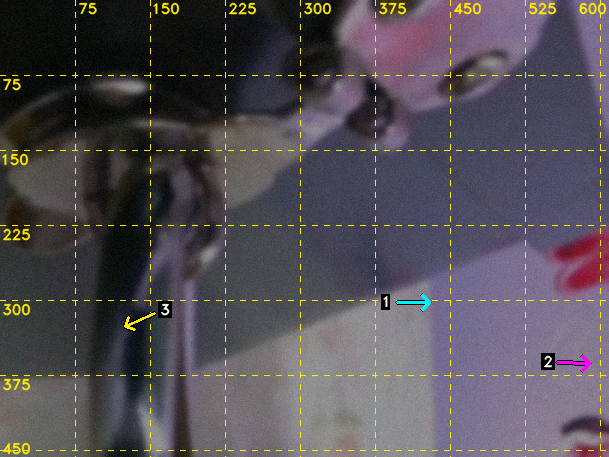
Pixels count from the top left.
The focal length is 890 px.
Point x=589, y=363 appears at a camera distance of 26.8 inches.
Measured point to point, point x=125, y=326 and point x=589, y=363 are 26.1 inches apart.
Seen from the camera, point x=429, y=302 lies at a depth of 25.8 inches.
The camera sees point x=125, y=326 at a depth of 2.3 inches.
